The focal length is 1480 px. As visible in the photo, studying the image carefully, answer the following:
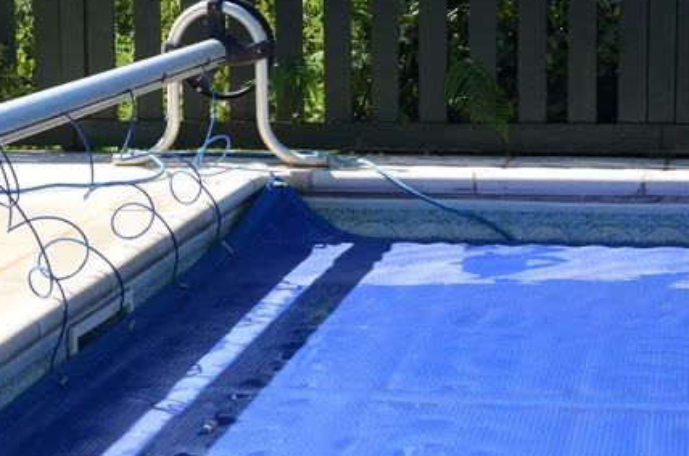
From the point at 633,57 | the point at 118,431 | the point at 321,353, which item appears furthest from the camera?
the point at 633,57

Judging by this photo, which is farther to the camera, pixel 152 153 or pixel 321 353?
pixel 152 153

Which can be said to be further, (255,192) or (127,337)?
(255,192)

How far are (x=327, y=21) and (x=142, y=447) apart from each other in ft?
13.5

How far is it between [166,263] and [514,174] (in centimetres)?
167

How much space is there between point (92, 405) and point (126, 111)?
4.64 metres

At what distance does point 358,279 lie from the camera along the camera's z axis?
5.28 metres

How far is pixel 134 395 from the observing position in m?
3.97

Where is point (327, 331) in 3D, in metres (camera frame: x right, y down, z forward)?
(-0.05, 0.32, 4.58)

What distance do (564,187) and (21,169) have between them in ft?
8.22

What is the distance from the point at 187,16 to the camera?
20.6ft

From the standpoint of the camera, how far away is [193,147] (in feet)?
25.0

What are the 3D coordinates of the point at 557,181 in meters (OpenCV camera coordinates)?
(0.85, -0.19, 5.90)

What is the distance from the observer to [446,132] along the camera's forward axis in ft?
24.1

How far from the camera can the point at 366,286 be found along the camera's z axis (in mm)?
5178

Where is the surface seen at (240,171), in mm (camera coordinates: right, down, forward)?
(-427, -232, 6083)

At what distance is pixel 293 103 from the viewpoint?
7.49m

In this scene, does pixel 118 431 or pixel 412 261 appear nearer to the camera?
pixel 118 431

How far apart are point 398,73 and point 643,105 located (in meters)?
1.22

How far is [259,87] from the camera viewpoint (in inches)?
250

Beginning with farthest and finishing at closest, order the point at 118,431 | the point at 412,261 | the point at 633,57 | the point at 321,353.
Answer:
the point at 633,57 → the point at 412,261 → the point at 321,353 → the point at 118,431

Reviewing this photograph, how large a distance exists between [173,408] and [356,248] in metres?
2.09

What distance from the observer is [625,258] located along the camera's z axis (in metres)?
5.63
